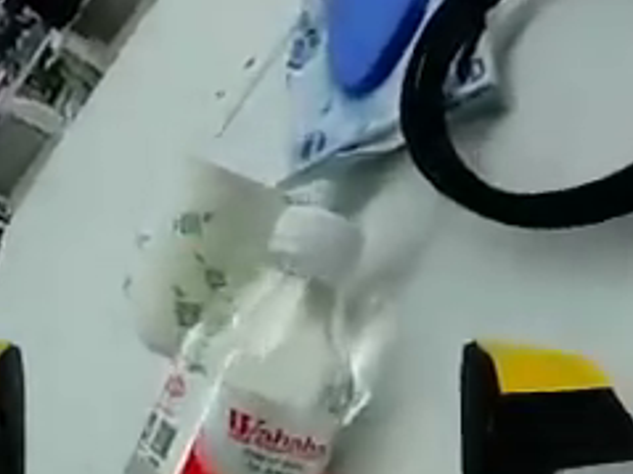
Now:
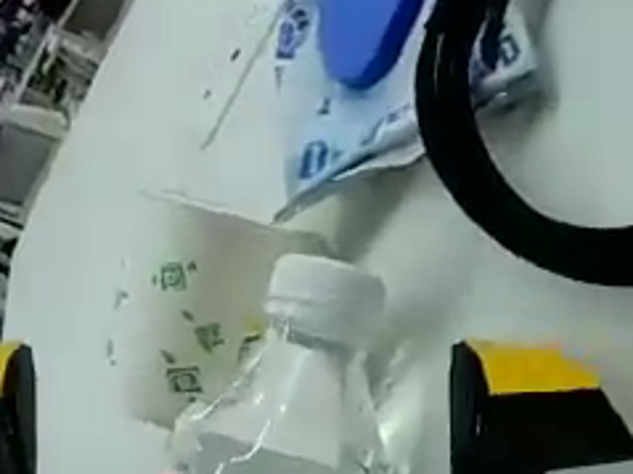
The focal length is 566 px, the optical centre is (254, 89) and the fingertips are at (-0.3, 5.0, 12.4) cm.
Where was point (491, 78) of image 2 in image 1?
[461, 89]
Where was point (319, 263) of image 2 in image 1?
[316, 213]
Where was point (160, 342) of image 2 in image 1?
[173, 279]
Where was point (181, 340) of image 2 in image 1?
[191, 278]
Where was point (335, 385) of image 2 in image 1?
[321, 315]
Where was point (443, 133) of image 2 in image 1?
[419, 128]
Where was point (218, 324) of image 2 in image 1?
[223, 270]
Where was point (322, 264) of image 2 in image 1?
[318, 214]
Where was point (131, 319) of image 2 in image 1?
[150, 257]
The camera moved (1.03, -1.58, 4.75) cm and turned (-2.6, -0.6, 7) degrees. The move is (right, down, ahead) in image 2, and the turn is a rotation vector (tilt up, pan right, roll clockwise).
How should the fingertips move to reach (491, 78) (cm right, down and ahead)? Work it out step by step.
In image 1: (461, 89)
Lens distortion: large, but it mostly cancels out here
Without the rotation = (461, 89) rotated by (2.6, 0.6, -7) degrees = (465, 38)
Parallax in y = 38 − 78 = -40 px
Pixels from centre = 38 − 89 = -51 px
Depth = (focal length × move down − pixels from centre × move ahead) / parallax = (566 × (-1.58) − (-51) × 4.75) / (-40) = (-894.28 − (-242.25)) / (-40) = -652.03 / (-40) = 16.3 cm
Right of the camera ≈ 7.3 cm
Down from the camera ≈ -0.4 cm
Offset = (right, down, depth) − fingertips = (7.3, -0.4, 16.3) − (-0.3, 5.0, 12.4) = (7.6, -5.4, 3.9) cm
Between the fingers? no
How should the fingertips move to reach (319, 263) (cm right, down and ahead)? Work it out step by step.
In image 1: (316, 213)
Lens distortion: small
Without the rotation = (316, 213) rotated by (2.6, 0.6, -7) degrees = (334, 178)
Parallax in y = 178 − 263 = -85 px
Pixels from centre = 178 − 89 = 89 px
Depth = (focal length × move down − pixels from centre × move ahead) / parallax = (566 × (-1.58) − 89 × 4.75) / (-85) = (-894.28 − 422.75) / (-85) = -1317.03 / (-85) = 15.5 cm
Right of the camera ≈ 1.9 cm
Down from the camera ≈ 5.0 cm
Offset = (right, down, depth) − fingertips = (1.9, 5.0, 15.5) − (-0.3, 5.0, 12.4) = (2.2, 0.0, 3.1) cm
Between the fingers? no
